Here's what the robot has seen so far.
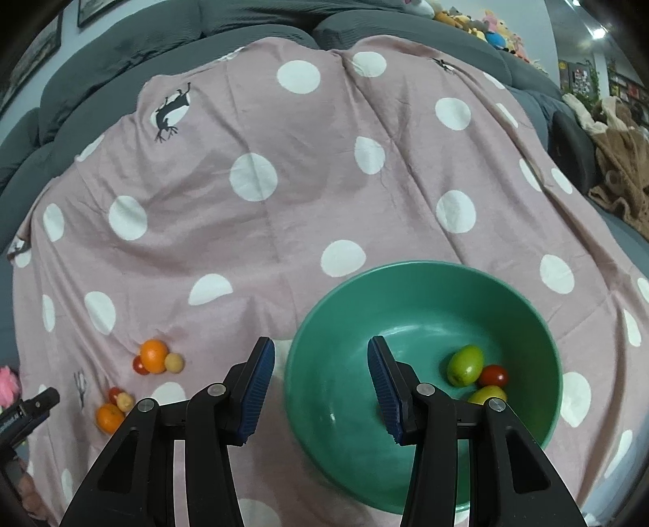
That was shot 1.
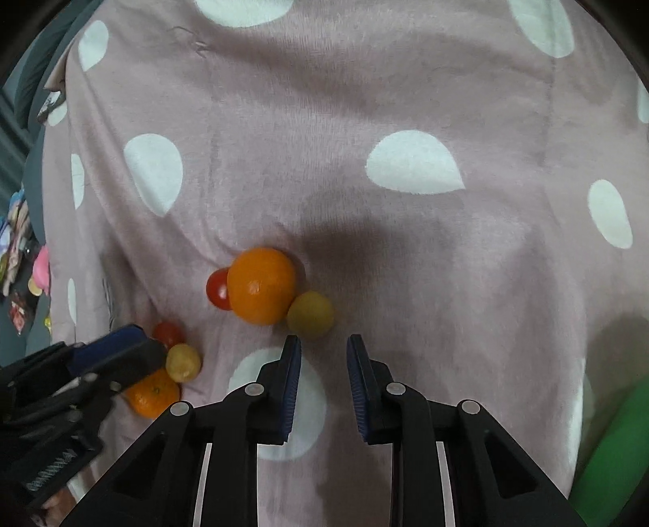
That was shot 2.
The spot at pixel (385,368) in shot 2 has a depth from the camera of 91mm.
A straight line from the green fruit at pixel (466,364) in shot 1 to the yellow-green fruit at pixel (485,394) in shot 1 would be 33mm long.
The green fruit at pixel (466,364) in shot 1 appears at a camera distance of 179mm.
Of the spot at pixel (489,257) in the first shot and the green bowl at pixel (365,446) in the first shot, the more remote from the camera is the spot at pixel (489,257) in the first shot.
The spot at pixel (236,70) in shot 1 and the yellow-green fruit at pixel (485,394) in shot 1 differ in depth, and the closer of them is the yellow-green fruit at pixel (485,394) in shot 1.
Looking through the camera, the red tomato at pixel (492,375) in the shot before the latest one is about 171mm away.
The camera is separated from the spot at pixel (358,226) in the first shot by 386mm.
